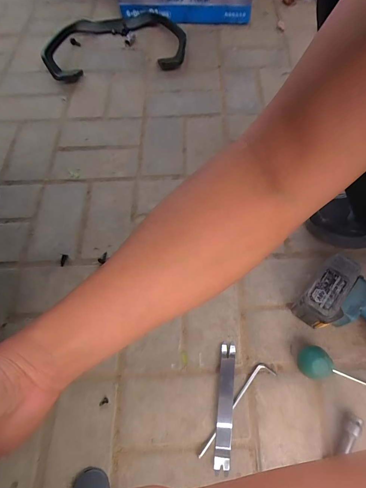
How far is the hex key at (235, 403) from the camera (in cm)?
39.8
